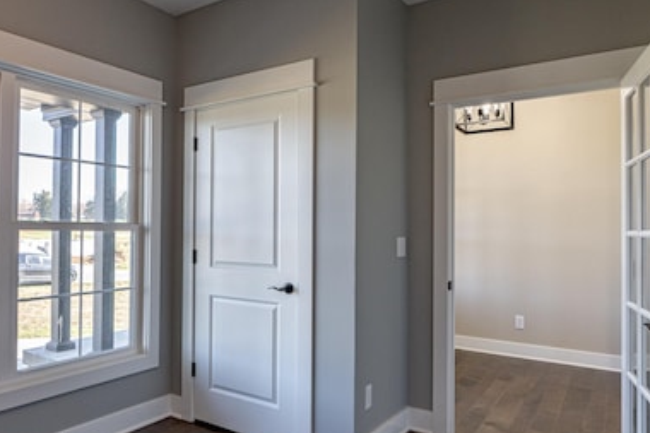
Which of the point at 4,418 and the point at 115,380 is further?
the point at 115,380

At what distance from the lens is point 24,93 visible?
2.44 meters

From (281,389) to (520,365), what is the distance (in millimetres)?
2800

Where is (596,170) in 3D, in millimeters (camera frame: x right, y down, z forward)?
(2385, -413, 4804)

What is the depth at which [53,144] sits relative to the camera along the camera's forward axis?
258 centimetres

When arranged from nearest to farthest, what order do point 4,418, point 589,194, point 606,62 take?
point 4,418
point 606,62
point 589,194

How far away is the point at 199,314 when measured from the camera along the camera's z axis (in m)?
3.15

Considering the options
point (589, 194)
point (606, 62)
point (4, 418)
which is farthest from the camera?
point (589, 194)

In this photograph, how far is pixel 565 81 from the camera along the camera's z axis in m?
2.86

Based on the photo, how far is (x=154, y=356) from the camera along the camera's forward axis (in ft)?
10.2

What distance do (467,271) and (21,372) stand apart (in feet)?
13.9

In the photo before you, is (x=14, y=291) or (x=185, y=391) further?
(x=185, y=391)

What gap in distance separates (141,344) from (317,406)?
4.03 ft

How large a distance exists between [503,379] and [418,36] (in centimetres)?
284

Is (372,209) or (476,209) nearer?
(372,209)

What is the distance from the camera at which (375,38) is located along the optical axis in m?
2.88

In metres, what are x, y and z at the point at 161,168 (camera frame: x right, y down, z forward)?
(-1.09, -0.32, 3.19)

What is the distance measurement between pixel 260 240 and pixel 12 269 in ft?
4.38

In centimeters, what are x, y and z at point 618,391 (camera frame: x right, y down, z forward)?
(218, 132, 405)

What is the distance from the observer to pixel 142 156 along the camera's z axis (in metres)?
3.11

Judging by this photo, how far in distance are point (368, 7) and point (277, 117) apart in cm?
77

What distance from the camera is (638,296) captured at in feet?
7.75

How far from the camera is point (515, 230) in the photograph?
5127 millimetres
